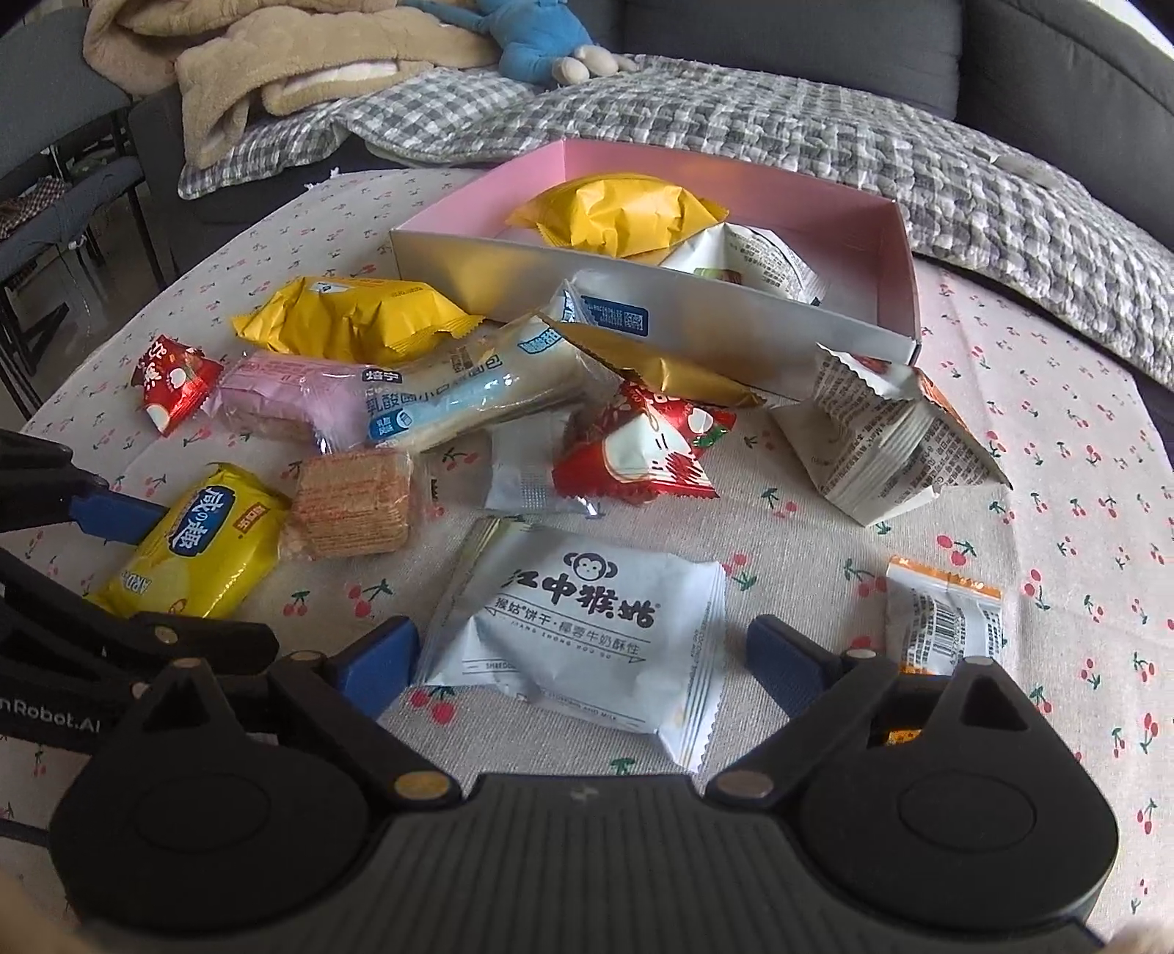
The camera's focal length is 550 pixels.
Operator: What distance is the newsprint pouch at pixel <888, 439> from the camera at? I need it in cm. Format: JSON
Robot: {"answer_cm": 14.5}
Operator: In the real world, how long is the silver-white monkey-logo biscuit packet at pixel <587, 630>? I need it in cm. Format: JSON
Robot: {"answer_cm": 8.5}
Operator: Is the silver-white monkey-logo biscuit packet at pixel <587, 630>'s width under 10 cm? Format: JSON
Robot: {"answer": true}
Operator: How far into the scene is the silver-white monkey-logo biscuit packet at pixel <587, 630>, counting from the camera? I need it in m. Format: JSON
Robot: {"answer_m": 0.139}
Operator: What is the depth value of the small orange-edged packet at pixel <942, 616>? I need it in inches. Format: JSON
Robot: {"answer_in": 5.5}
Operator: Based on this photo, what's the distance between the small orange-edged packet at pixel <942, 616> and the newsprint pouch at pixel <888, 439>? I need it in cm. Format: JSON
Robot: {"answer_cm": 5.7}
